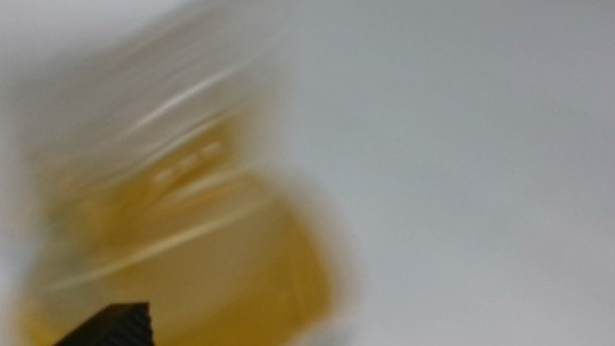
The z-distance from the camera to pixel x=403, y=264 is 11.8 inches.
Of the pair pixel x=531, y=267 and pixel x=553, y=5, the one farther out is pixel x=553, y=5.
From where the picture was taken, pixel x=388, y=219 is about 12.4 inches away.
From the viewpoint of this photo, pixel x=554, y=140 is 13.2 inches away.
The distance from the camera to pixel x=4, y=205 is 13.3 inches.
